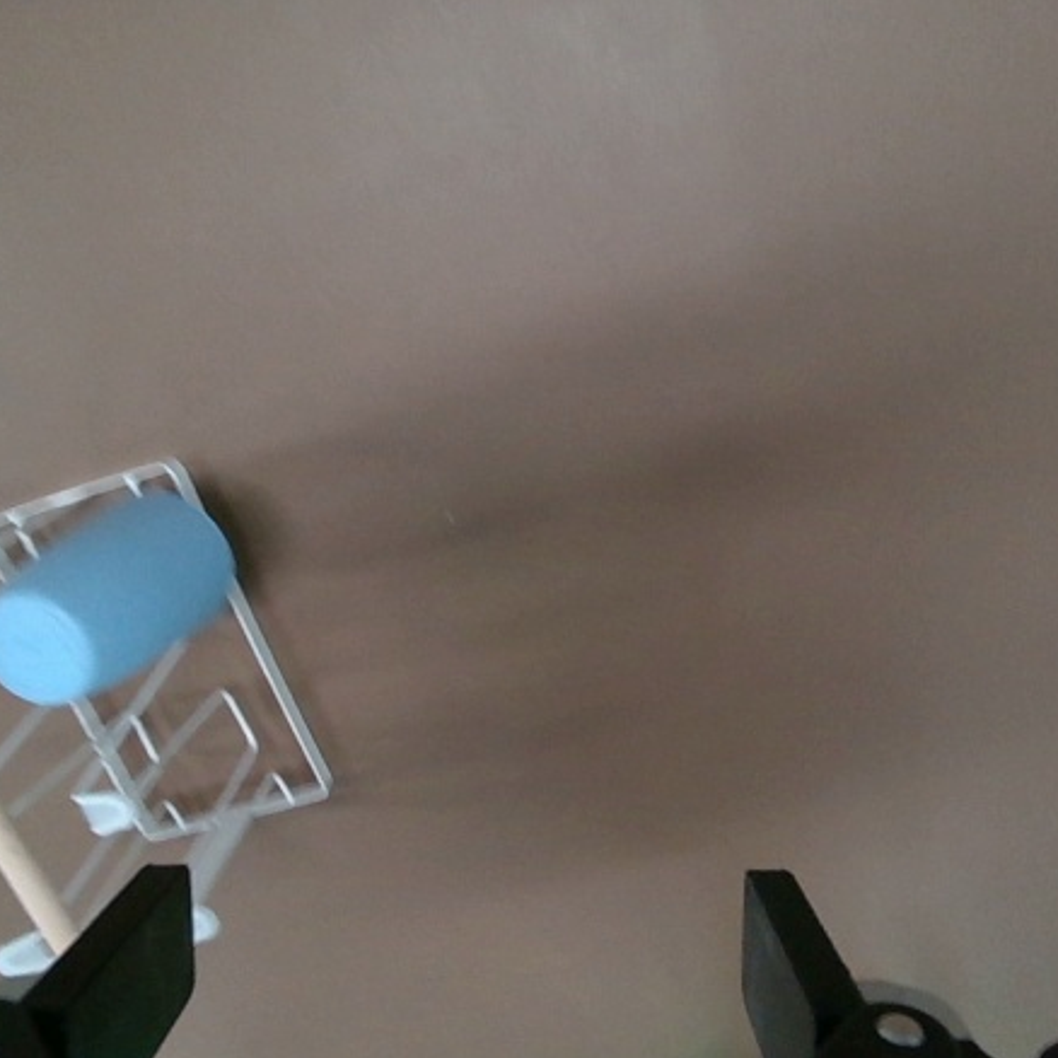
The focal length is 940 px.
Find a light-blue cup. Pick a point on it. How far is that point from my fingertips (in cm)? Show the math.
Where the fingertips would meet: at (472, 886), depth ≈ 16.4 cm
Light-blue cup: at (134, 580), depth ≈ 44.3 cm
Forward = object depth - fingertip depth = 44.3 - 16.4 = 27.9 cm
Right of the fingertips ≈ -17.9 cm
Down from the fingertips ≈ -3.9 cm
Straight-line distance = √(forward² + right² + down²) = √(27.9² + (-17.9)² + (-3.9)²) = 33.4 cm
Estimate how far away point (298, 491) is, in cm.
52.3
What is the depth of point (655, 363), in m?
0.48
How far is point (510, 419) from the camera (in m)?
0.50
